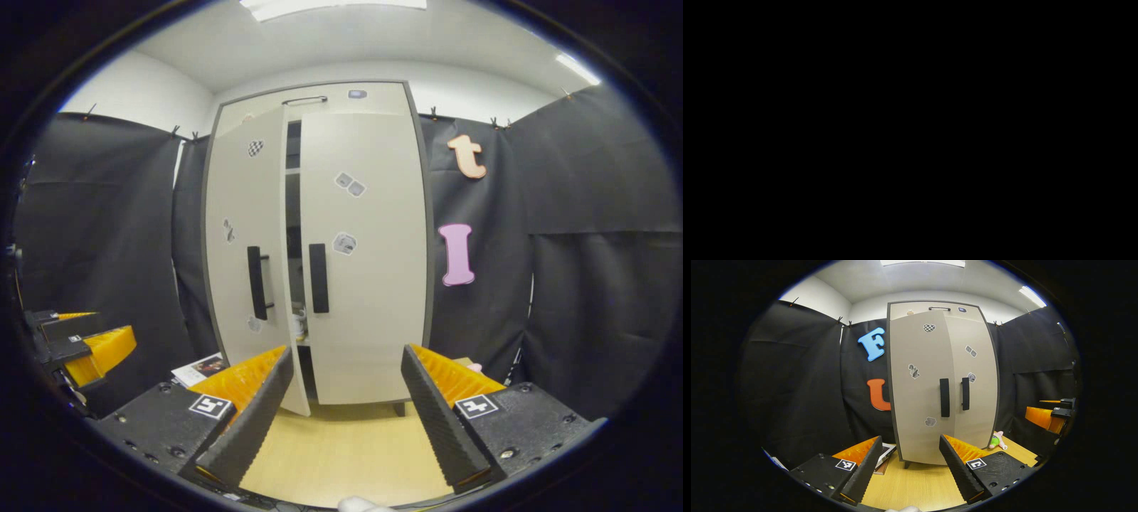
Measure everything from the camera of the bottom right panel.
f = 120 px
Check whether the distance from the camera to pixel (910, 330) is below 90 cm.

yes

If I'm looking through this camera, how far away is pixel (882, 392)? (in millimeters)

It's about 972 mm away.

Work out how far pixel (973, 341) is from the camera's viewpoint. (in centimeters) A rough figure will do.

Somewhere near 41 cm.

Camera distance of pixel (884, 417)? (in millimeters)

It's roughly 981 mm from the lens.

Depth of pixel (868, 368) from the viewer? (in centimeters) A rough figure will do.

96 cm.

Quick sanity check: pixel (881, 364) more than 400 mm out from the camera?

yes

